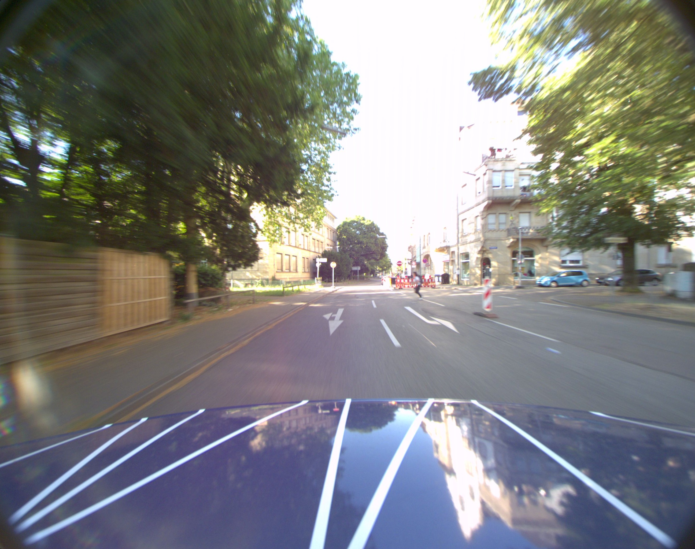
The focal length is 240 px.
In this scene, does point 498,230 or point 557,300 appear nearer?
point 557,300

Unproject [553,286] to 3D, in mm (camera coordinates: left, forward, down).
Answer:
(-17593, 20956, 842)

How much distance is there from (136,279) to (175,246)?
4.05 ft

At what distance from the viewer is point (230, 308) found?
10895 millimetres

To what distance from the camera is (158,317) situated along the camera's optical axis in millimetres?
6304

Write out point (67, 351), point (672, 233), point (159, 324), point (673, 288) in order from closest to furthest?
point (67, 351)
point (159, 324)
point (673, 288)
point (672, 233)

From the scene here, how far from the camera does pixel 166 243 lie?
6.59 metres

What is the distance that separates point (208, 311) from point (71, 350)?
510 centimetres

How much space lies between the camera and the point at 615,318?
28.6 ft

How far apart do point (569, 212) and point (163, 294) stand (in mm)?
21330

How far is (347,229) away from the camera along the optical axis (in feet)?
189

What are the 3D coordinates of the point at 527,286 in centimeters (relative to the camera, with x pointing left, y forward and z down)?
(-1745, 2390, 92)

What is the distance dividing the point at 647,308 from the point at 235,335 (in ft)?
47.6

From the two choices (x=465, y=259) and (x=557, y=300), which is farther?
(x=465, y=259)

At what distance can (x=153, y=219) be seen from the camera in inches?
249

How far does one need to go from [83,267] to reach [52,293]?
0.63 metres

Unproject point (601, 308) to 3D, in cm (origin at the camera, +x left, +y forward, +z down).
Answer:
(-1079, 1044, 132)

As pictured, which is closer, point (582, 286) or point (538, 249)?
point (582, 286)

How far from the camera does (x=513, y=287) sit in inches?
937

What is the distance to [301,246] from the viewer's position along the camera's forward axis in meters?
41.3

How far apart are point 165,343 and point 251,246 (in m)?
6.09

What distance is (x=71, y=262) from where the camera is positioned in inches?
162

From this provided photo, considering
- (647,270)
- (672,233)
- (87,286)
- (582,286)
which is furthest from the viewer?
(647,270)
